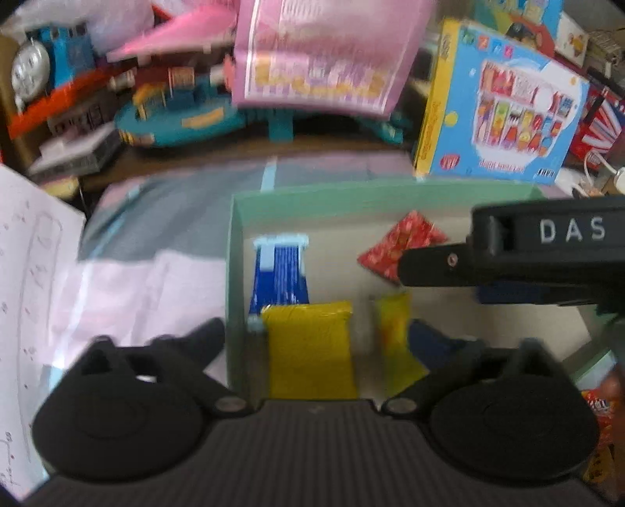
**Which lies at the greater depth: the surface at <198, 165> or the surface at <287, 18>?
a: the surface at <287, 18> b: the surface at <198, 165>**
b

**Find the distance between the surface at <431, 146> and the camera.
a: 369 mm b: 1733 mm c: 800 mm d: 3752 mm**
a

**Given 120 mm, is the surface at <378, 242> nearer the camera than that?
a: Yes b: No**
b

**Range to the surface at <225, 23>?
a: 104 mm b: 314 mm c: 59 mm d: 180 mm**
b

**So how far away from us is the surface at <326, 180> in this picture?
a: 367 mm b: 171 mm**
a

**At what distance from the camera does the surface at <516, 42> appear?
a: 245 mm b: 687 mm c: 411 mm d: 147 mm**
a

